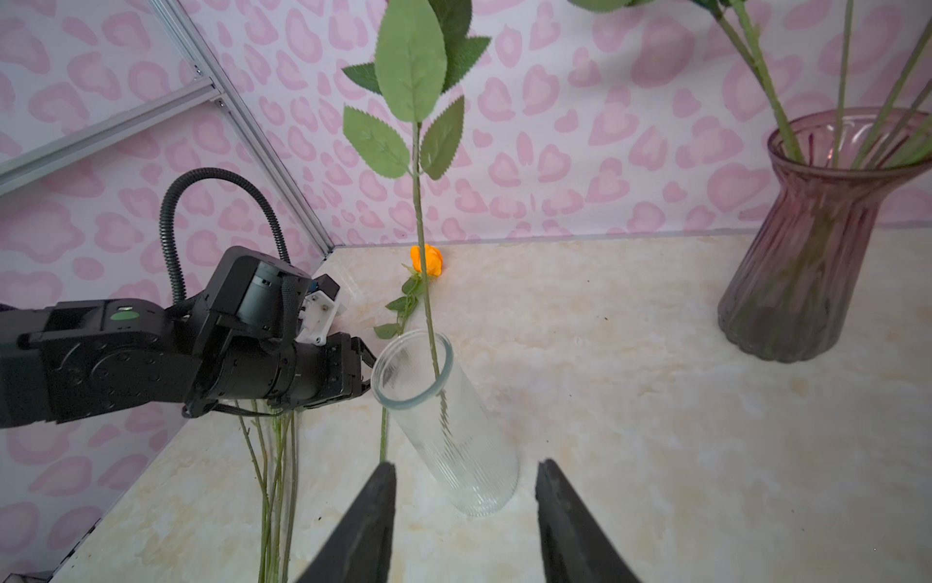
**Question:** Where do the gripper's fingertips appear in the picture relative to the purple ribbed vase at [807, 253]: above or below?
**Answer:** below

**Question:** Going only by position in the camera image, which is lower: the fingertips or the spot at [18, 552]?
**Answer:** the spot at [18, 552]

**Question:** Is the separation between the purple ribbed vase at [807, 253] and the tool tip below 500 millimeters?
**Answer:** yes

